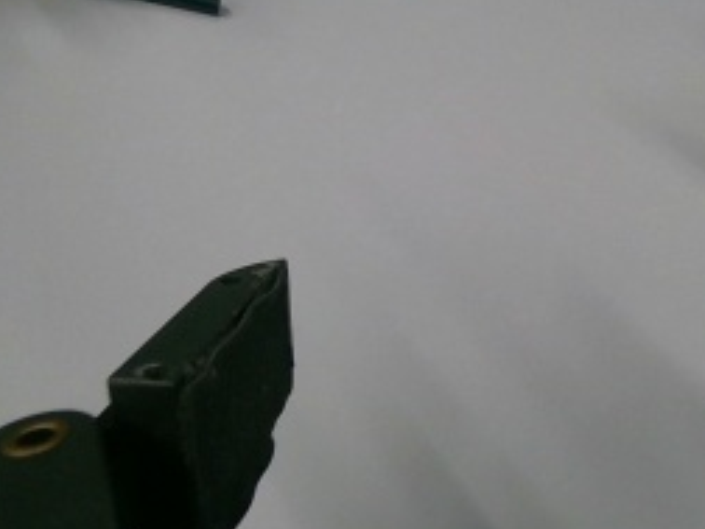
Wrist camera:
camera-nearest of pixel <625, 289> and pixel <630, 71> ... pixel <625, 289>
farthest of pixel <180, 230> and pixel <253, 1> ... pixel <253, 1>
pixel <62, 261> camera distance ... 23.3 centimetres
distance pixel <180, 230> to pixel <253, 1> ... 16.1 centimetres
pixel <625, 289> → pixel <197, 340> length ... 15.6 centimetres
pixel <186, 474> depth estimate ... 6.9 centimetres
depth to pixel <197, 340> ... 7.5 centimetres
